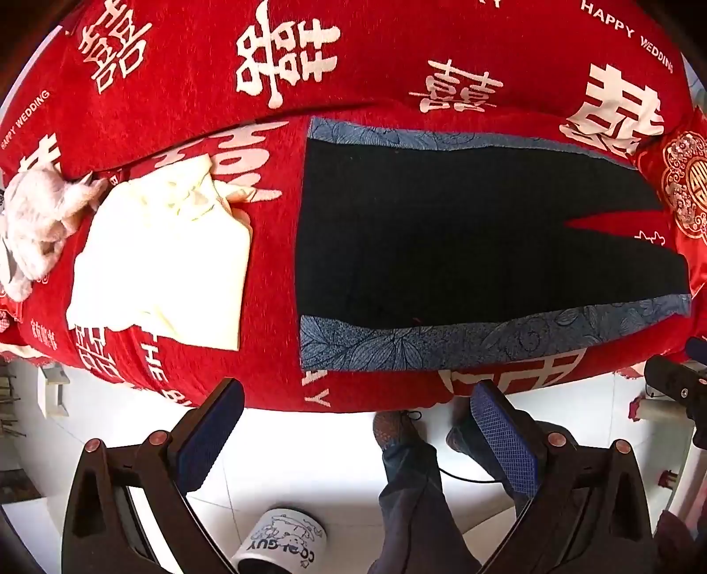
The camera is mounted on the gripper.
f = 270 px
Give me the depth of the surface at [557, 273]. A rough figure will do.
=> 29 centimetres
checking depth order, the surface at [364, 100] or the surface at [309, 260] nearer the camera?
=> the surface at [309, 260]
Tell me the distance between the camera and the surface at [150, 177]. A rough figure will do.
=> 39 centimetres
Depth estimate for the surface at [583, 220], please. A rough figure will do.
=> 31 centimetres
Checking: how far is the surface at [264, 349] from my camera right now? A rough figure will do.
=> 32 centimetres
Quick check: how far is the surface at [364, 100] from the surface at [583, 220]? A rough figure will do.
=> 43 centimetres
